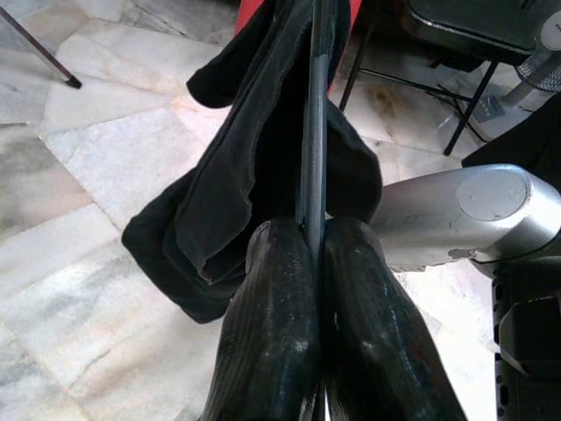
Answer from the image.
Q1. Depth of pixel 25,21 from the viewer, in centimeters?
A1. Approx. 103.9 centimeters

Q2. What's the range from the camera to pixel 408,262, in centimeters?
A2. Approx. 36.0 centimeters

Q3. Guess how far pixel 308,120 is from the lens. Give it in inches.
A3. Approx. 3.7 inches

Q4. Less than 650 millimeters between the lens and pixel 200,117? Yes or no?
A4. No

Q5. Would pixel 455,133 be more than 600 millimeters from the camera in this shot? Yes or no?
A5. Yes

